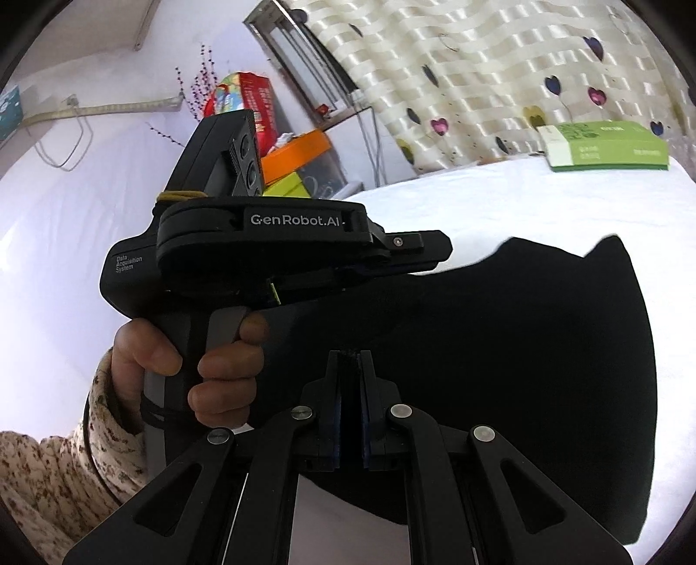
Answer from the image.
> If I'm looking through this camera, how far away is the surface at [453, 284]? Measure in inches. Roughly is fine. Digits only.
8
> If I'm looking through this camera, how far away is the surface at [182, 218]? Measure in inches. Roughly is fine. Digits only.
3
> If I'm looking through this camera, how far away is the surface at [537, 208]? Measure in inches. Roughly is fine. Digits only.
9
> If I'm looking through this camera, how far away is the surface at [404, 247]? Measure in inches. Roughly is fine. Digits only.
5
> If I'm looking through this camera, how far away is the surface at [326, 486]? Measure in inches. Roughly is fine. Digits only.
5
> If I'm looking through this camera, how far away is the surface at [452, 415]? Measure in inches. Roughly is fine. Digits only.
5
